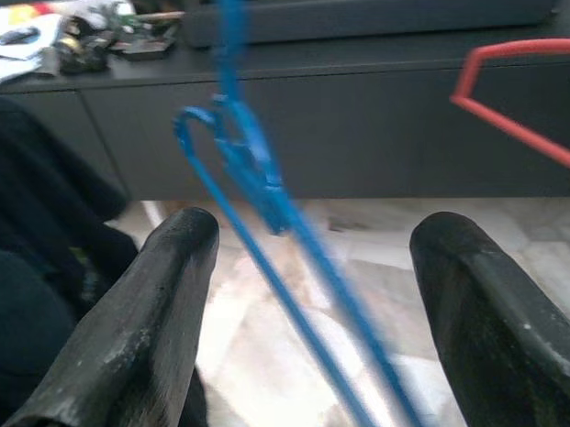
Which one is less deep in the scene, pixel column 560, row 294 or pixel column 175, row 216? pixel column 175, row 216
Which is the far one, pixel column 443, row 240 or pixel column 122, row 46? pixel column 122, row 46
What distance is pixel column 66, row 13 from the camera at? Give it in m. 0.867 m
